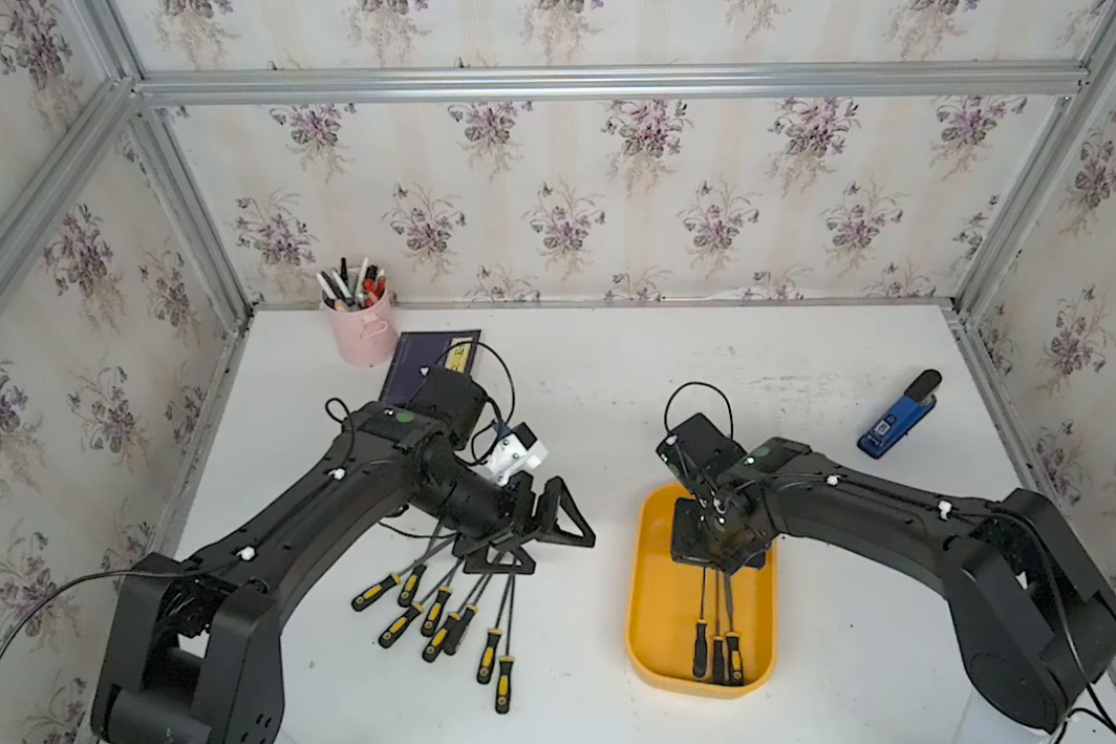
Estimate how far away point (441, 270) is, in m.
1.223
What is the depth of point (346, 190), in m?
1.107
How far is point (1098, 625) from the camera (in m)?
0.493
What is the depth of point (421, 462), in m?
0.630
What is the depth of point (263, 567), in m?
0.476
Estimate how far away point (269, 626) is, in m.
0.445
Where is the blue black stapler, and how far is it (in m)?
(918, 399), 1.057 m
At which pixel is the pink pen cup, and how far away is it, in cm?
(359, 302), 105.2 cm
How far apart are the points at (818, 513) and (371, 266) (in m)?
0.740
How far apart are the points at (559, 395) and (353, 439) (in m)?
0.539
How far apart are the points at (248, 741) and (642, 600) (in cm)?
53.2
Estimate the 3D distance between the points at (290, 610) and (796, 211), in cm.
92.8
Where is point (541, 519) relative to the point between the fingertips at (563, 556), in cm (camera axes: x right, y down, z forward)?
-1.9, -5.5, -9.0
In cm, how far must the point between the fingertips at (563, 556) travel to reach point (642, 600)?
16.8
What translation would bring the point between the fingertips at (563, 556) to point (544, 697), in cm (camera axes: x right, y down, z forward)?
-2.2, 16.5, 4.7
